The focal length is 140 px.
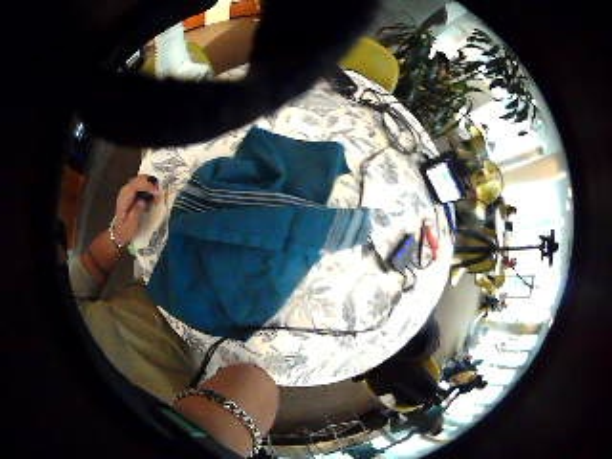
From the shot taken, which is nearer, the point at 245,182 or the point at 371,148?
the point at 245,182

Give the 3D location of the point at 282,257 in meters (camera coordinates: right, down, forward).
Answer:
(-0.038, 0.049, 0.190)

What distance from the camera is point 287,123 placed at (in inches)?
9.81

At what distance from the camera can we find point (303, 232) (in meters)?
0.189

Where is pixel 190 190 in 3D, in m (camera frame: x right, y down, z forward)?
(-0.171, -0.044, 0.165)

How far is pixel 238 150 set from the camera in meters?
0.206

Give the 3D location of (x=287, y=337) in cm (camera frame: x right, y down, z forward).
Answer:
(-4.1, 20.9, 21.2)

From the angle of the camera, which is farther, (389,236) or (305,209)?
(389,236)

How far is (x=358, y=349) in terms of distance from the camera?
0.797 feet

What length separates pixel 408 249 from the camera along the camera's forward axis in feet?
0.916

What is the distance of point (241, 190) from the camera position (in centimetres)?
17.9

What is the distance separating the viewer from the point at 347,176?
0.267m

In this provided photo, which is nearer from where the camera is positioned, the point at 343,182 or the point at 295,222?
the point at 295,222

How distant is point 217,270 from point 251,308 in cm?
7.5

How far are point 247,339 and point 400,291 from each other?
1.091ft

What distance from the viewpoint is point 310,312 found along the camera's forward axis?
0.226m

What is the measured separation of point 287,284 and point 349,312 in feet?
0.479

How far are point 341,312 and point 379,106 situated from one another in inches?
21.17

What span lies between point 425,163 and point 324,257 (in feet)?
1.395

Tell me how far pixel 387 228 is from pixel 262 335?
12.53 inches

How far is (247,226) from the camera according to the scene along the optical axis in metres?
0.163
